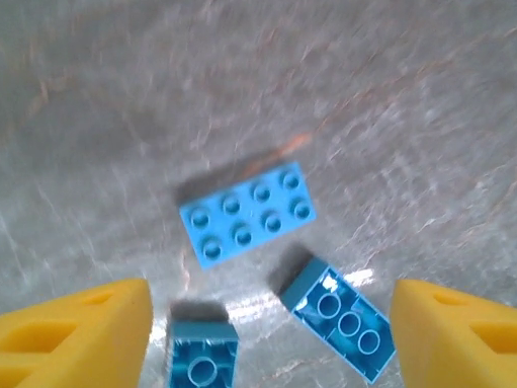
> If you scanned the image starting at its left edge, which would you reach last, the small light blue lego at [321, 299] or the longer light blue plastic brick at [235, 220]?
the small light blue lego
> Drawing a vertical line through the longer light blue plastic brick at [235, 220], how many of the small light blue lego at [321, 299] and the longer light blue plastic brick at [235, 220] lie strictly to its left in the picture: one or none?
none
